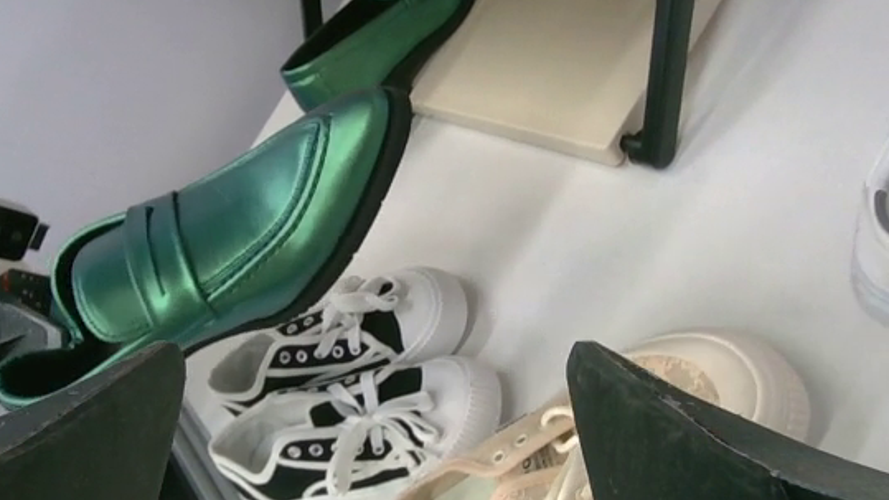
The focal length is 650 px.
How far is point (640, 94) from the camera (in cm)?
46.5
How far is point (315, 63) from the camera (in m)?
0.599
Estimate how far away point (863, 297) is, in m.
0.332
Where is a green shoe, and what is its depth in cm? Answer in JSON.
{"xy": [228, 254], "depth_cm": 33.2}
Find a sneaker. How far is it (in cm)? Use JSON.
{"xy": [408, 316], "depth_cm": 50.0}
